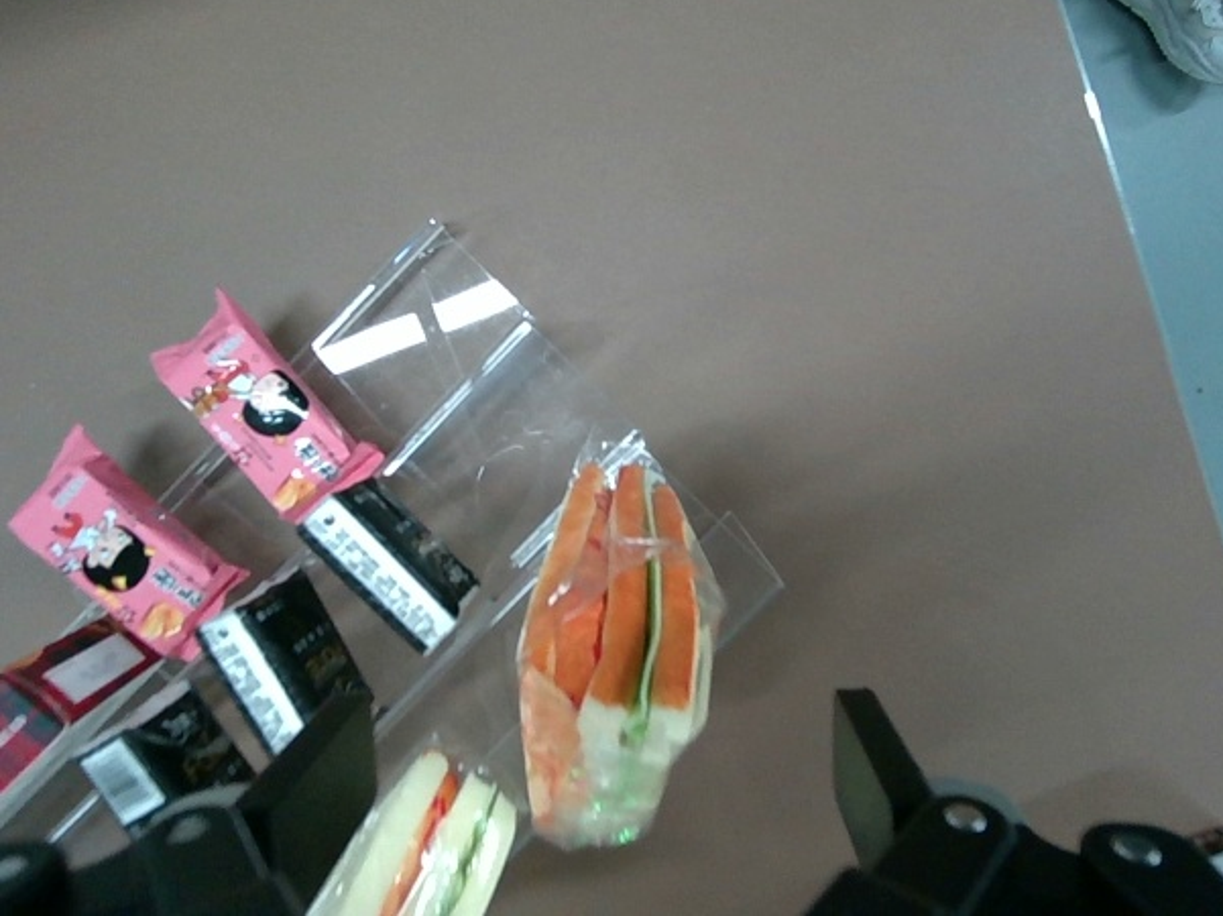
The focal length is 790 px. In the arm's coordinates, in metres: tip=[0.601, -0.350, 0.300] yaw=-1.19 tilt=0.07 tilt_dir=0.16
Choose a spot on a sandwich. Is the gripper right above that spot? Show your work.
Sandwich: pixel (621, 650)
Where the gripper would land: (625, 586)
Offset right in the picture ≈ -0.001 m
Offset up in the picture ≈ -0.014 m
Picture right, in the arm's axes = (cos(yaw), sin(yaw)) = (cos(-1.19), sin(-1.19)) = (0.372, -0.928)
Picture up, in the arm's axes = (-sin(yaw), cos(yaw)) = (0.928, 0.372)
Move = offset right × picture right + offset up × picture up = -0.001 × (0.372, -0.928) + (-0.014) × (0.928, 0.372) = (-0.013, -0.004) m
New position = tip + move = (0.601, -0.350) + (-0.013, -0.004) = (0.588, -0.354) m
Distance to move = √((-0.013)² + (-0.004)²) = 0.014 m
Lined up (within 0.02 m)? 0.014 < 0.02, so yes
